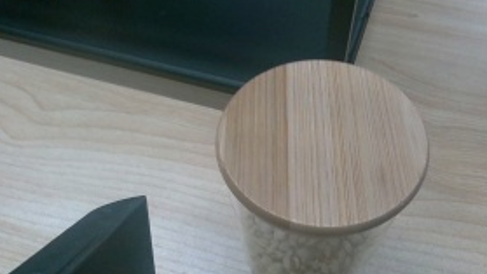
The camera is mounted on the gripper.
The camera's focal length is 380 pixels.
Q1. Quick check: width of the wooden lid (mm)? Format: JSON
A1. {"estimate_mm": 65}

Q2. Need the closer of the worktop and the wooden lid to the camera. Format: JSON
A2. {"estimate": "wooden lid"}

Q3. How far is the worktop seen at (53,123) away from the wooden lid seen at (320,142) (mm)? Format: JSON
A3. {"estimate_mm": 193}

